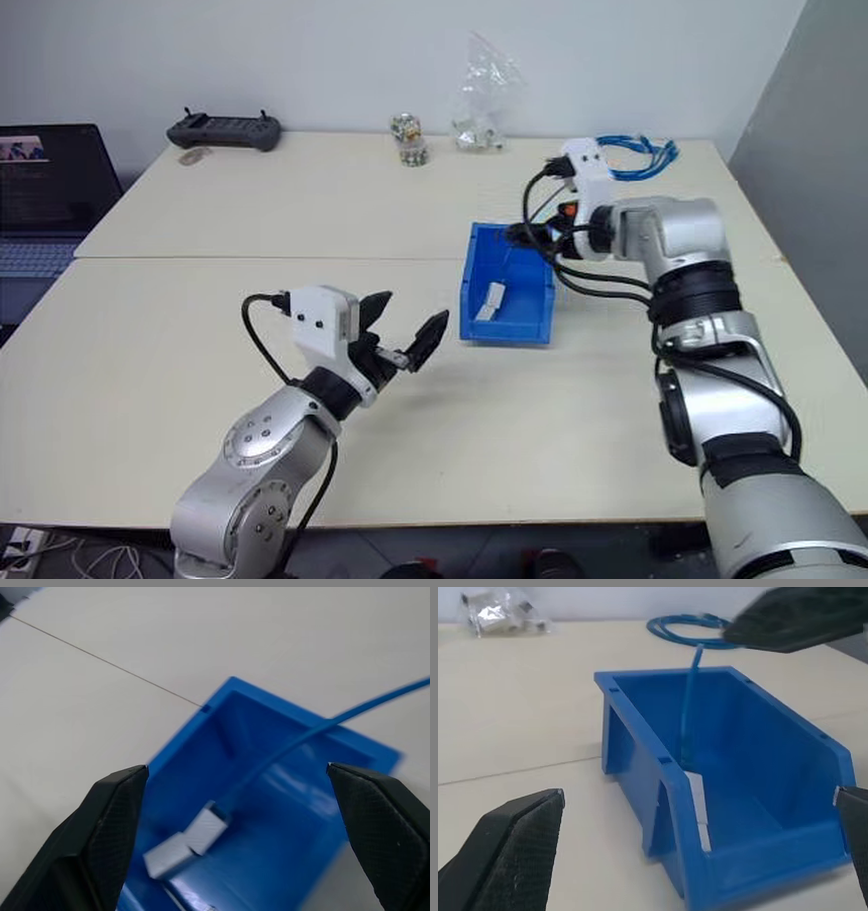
Q1. Which is the far one, the bin at <750, 853> or the point at <861, 845>? Answer in a sentence.
A1. The bin at <750, 853> sits farther back.

Q2. i need the depth for the point at <813, 617>
Tell me briefly.
A2. Somewhere near 18.8cm.

Q3. Estimate depth: the point at <554, 753>. Answer in a sentence.
A3. Its depth is about 33.2cm.

Q4. Quick one: depth of the point at <466, 898>? Tell me briefly.
A4. Depth: 6.0cm.

